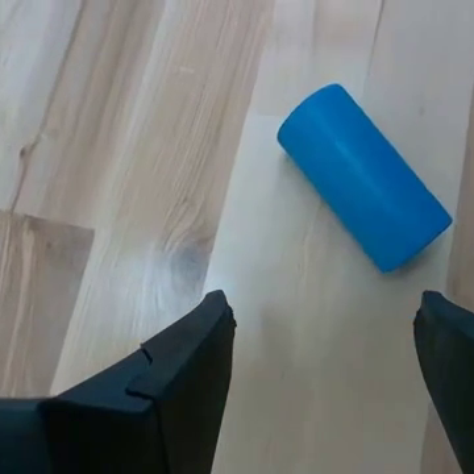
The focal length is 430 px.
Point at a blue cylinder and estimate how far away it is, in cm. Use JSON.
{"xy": [365, 177], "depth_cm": 13.6}
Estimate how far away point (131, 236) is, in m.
0.16
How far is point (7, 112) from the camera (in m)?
0.16
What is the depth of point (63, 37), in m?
0.17
